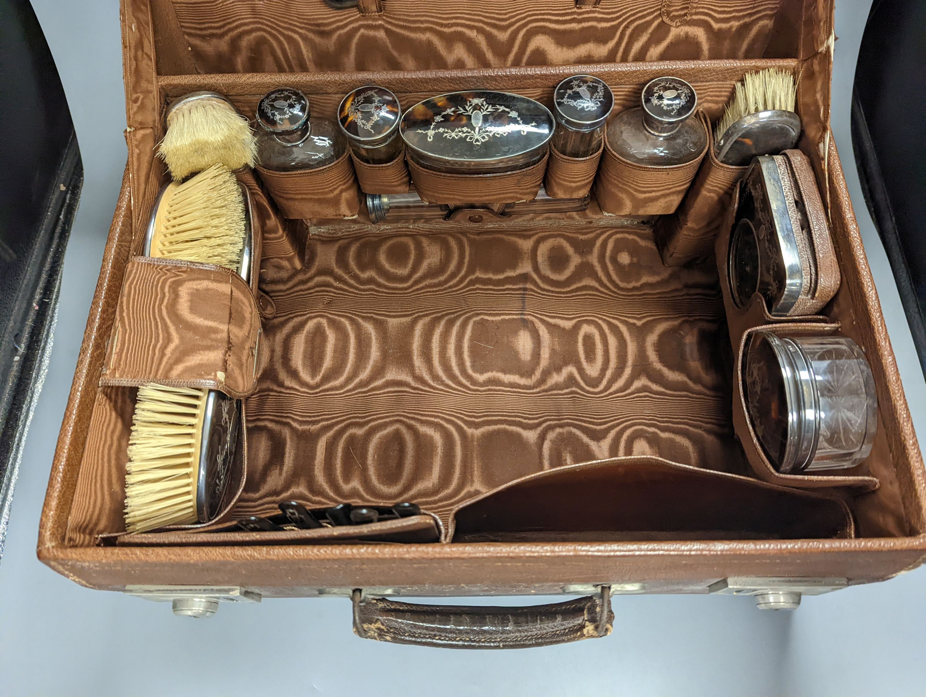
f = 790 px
Whats the length of the silver rimmed lid near (780,244)
Answer: 9.0cm
Give me the depth of the silver rimmed lid near (780,244).
Answer: 44.7cm
